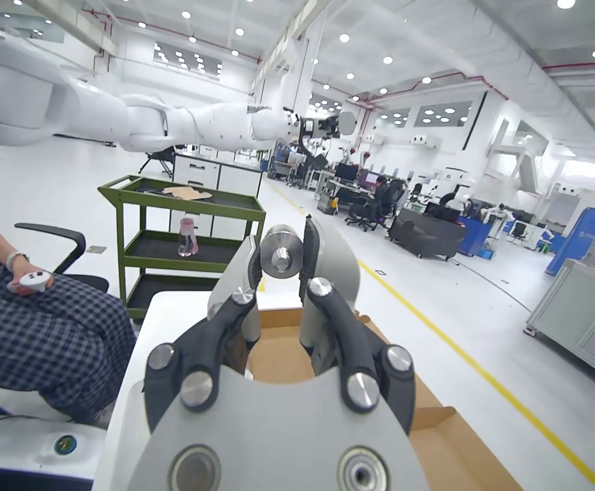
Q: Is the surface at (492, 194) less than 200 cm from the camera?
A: no
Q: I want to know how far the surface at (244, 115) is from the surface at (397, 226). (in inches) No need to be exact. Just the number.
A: 139
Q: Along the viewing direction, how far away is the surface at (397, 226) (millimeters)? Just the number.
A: 3561
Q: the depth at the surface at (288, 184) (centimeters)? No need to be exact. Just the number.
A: 614
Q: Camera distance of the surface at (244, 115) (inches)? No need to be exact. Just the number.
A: 22
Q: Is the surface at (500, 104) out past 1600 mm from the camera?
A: yes
